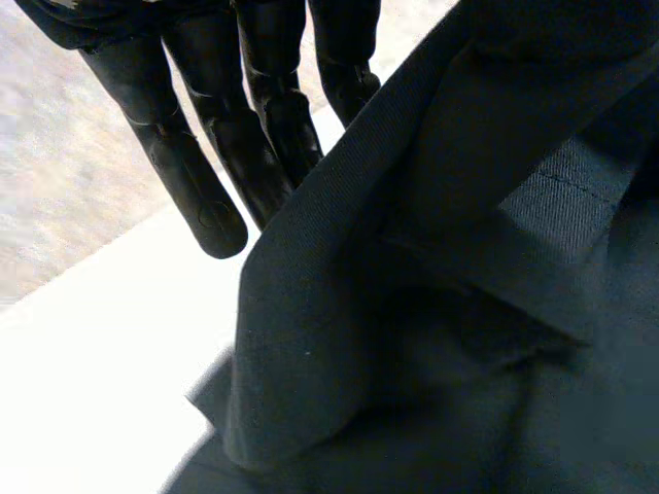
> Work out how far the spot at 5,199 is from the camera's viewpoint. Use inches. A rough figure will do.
Roughly 20 in.
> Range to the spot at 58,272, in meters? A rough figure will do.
About 0.56 m.
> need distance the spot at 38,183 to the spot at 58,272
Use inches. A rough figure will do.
roughly 5 in
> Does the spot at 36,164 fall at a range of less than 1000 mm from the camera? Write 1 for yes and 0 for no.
1
